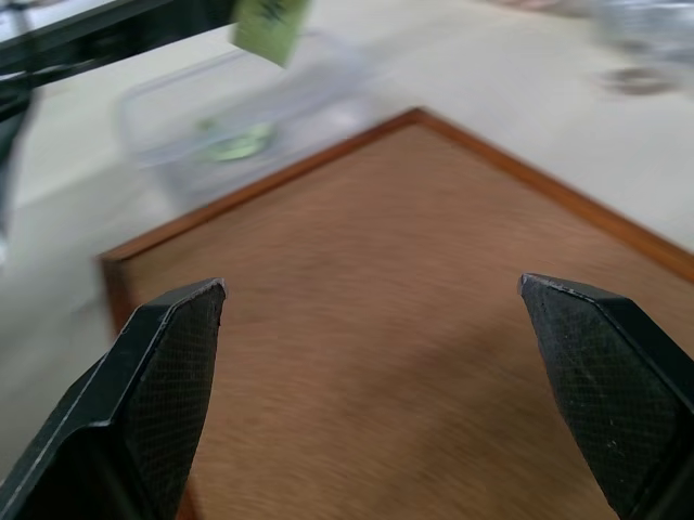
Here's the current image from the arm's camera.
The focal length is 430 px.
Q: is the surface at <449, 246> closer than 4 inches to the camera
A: no
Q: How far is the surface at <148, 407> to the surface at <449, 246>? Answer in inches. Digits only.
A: 8.6
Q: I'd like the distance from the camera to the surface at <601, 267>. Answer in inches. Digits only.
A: 9.0
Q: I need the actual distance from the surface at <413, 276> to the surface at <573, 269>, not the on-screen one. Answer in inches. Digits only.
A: 3.4
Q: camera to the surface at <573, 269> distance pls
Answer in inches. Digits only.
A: 9.1
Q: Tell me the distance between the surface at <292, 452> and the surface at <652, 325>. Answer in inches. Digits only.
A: 6.3
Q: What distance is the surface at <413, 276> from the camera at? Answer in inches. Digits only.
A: 9.7
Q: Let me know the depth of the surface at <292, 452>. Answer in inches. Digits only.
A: 7.5
